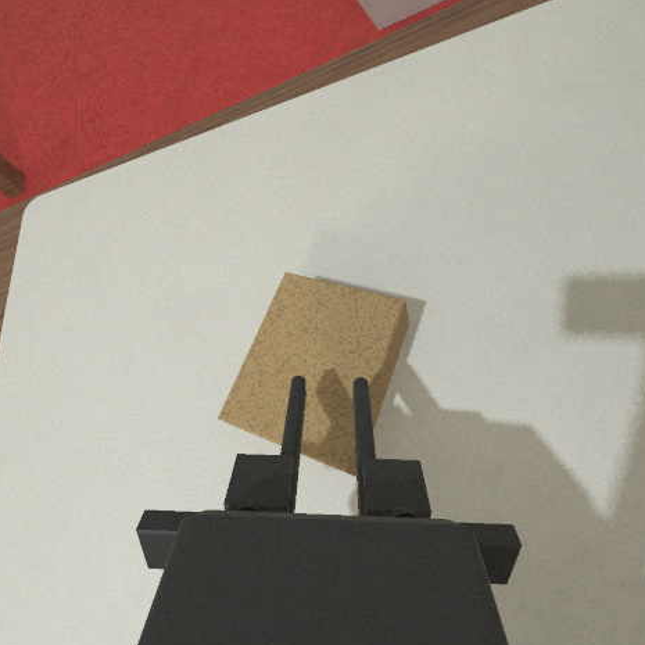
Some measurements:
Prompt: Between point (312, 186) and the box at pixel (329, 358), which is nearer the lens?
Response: box at pixel (329, 358)

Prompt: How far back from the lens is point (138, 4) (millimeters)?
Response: 1830

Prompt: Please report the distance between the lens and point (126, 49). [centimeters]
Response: 169.2

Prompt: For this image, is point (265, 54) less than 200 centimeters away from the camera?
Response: Yep

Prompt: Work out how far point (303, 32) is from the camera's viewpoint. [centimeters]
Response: 143.4

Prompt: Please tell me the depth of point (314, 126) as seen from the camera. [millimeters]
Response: 271

